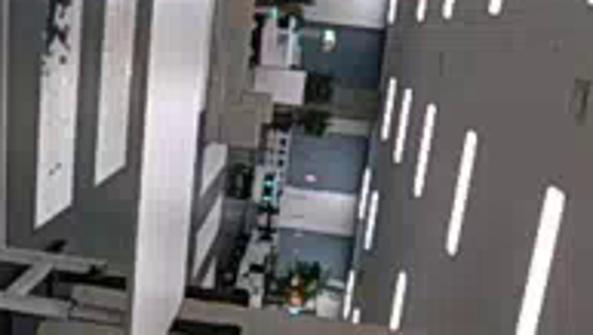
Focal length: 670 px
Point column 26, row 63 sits 2361mm from the camera.
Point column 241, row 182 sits 11222mm from the camera.
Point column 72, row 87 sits 2847mm from the camera.
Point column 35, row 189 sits 2591mm from the camera.
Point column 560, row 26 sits 4819mm from the camera.
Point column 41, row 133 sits 2565mm from the camera.
